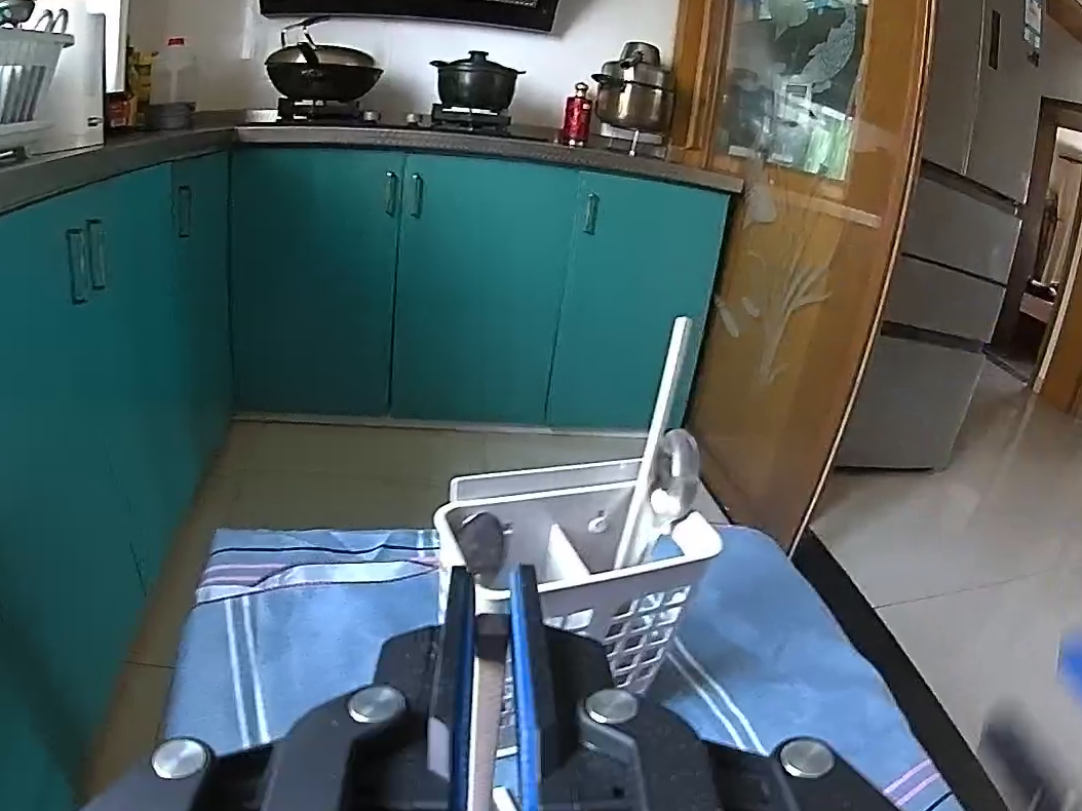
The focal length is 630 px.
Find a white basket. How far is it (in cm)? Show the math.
Position in the image: (559, 514)
Edges: (484, 475), (683, 610)
Size in pixels = √((683 - 484)² + (610 - 475)²) = 240 px
Actual size ≈ 13.6 cm
Depth = focal length · actual size / size in pixels = 630 · 13.6 / 240 = 35.7 cm
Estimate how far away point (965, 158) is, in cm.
130.2
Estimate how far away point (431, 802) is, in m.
0.07
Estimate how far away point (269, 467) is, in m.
1.45
